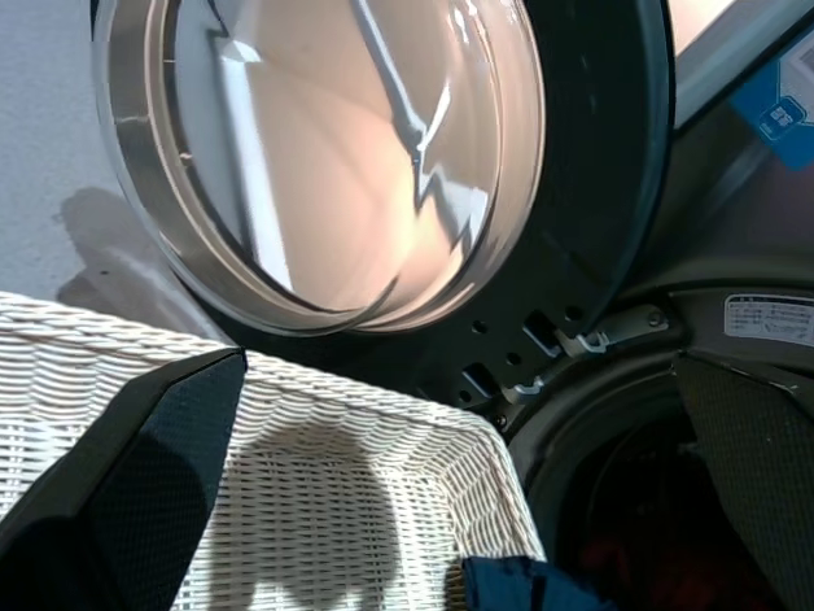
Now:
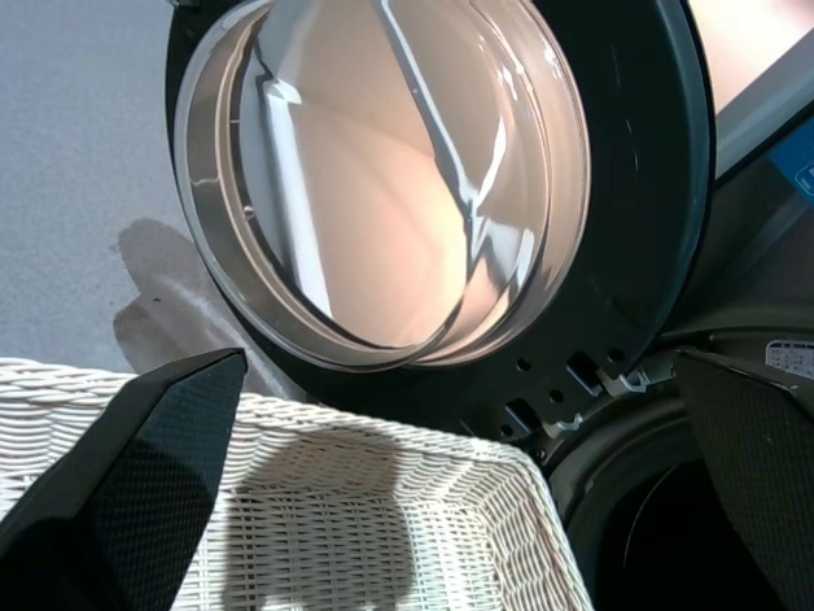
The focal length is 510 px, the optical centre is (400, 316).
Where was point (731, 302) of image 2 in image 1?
[691, 257]
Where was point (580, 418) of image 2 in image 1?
[539, 381]
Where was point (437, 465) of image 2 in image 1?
[394, 427]
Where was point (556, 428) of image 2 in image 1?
[515, 393]
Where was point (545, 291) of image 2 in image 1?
[499, 248]
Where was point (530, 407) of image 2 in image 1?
[488, 372]
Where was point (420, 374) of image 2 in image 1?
[371, 340]
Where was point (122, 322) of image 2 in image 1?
[66, 296]
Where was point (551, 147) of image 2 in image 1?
[503, 89]
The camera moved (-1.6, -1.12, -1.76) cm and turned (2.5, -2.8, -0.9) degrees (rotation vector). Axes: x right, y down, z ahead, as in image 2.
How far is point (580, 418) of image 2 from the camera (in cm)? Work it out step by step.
Match in image 1: (539, 381)
Lens distortion: small
With the camera's turn undone = (539, 381) rotated by (-2.5, 2.8, 0.9) degrees = (566, 407)
Disparity in x = 566 − 580 = -14 px
Pixels from centre = 566 − 400 = 166 px
Depth = (focal length × move right − pixels from centre × move ahead) / disparity = (510 × (-1.6) − 166 × (-1.76)) / (-14) = (-816 − (-292.16)) / (-14) = -523.84 / (-14) = 37.4 cm
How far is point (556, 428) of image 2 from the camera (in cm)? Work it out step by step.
Match in image 1: (515, 393)
Lens distortion: small
With the camera's turn undone = (515, 393) rotated by (-2.5, 2.8, 0.9) degrees = (541, 419)
Disparity in x = 541 − 556 = -15 px
Pixels from centre = 541 − 400 = 141 px
Depth = (focal length × move right − pixels from centre × move ahead) / disparity = (510 × (-1.6) − 141 × (-1.76)) / (-15) = (-816 − (-248.16)) / (-15) = -567.84 / (-15) = 37.9 cm
